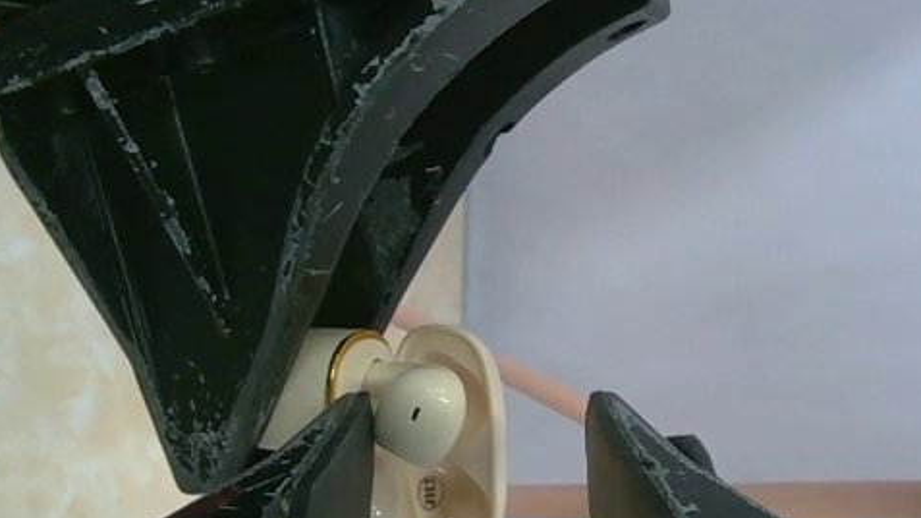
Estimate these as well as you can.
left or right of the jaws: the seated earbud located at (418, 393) Left!
